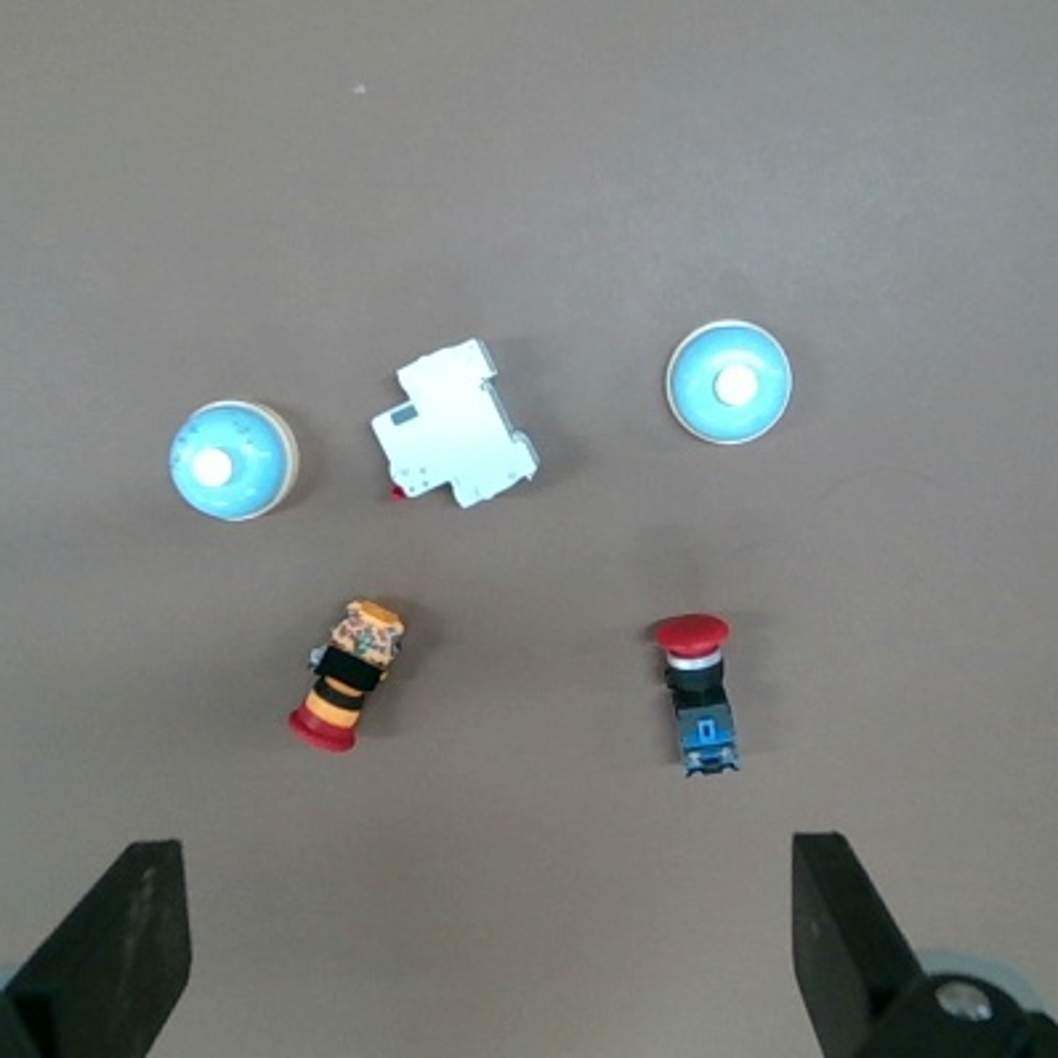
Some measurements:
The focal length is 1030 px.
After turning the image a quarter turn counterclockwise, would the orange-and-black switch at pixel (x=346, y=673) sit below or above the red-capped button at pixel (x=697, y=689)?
below
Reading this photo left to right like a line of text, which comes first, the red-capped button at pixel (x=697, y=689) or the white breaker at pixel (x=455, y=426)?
the white breaker
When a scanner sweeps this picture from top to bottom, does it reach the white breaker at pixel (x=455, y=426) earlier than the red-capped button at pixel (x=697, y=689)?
yes
